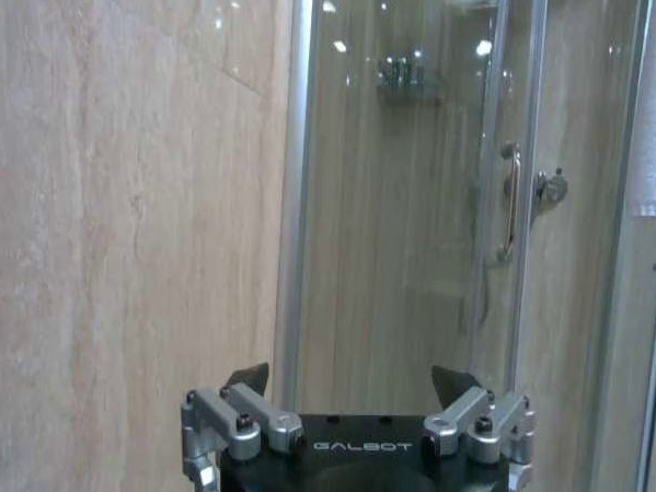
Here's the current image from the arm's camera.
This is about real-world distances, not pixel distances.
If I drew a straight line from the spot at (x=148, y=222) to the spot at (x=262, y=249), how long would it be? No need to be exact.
25 centimetres.

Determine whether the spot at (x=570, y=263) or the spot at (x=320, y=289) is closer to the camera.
The spot at (x=320, y=289).

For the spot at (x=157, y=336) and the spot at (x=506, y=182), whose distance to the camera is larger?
The spot at (x=506, y=182).

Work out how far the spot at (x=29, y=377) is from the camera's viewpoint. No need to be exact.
31 centimetres.

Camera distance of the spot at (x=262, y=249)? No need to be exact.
65 centimetres.

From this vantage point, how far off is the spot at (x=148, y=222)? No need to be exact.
42 centimetres.

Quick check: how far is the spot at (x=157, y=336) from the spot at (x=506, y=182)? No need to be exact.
55 centimetres.

